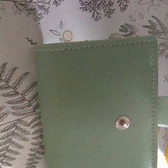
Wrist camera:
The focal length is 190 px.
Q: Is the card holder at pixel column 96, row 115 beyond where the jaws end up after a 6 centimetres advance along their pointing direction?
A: No.
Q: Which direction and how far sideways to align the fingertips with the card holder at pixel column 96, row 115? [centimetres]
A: 1.1 centimetres to the right.
